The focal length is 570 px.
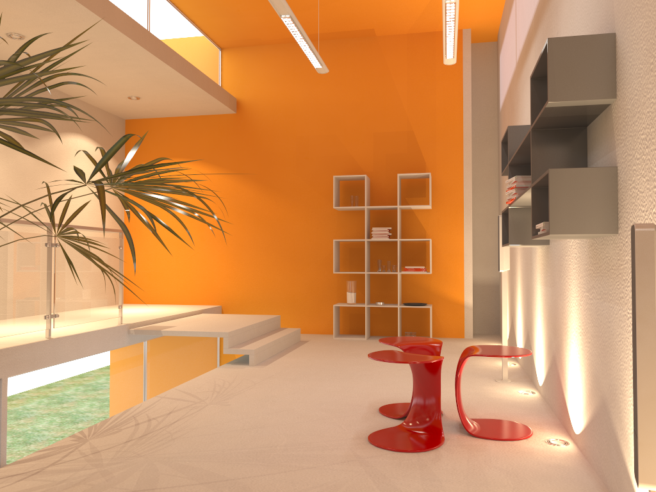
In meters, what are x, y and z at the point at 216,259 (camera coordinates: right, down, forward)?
(-1.51, 0.18, 7.70)

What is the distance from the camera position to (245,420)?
3389 millimetres

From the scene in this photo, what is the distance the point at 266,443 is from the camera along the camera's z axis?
2.96 metres

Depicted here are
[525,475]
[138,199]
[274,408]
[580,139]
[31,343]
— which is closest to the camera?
[525,475]

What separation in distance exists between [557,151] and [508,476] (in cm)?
151

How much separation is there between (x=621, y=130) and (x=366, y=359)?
12.4 feet

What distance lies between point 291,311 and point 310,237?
100cm

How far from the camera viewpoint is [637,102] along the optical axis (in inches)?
77.6

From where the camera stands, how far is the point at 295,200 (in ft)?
24.6

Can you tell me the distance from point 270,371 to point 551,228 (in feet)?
10.5

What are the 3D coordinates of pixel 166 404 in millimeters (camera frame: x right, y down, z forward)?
(-1072, 1051, 3767)

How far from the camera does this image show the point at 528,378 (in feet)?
15.1

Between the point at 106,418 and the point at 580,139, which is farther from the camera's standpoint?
the point at 106,418

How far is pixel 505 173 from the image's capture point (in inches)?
162

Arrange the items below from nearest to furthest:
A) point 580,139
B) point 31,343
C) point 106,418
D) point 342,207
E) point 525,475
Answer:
1. point 525,475
2. point 580,139
3. point 31,343
4. point 106,418
5. point 342,207

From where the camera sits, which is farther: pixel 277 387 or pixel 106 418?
pixel 106 418

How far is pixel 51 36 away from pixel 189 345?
360cm

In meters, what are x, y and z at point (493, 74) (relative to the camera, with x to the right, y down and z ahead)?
(2.19, -2.26, 7.50)

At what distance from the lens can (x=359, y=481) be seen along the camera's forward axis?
245 cm

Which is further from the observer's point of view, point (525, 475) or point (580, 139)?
point (580, 139)

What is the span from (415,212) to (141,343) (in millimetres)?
3601

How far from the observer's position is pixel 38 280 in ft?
14.0

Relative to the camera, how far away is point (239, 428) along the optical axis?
3.23 metres
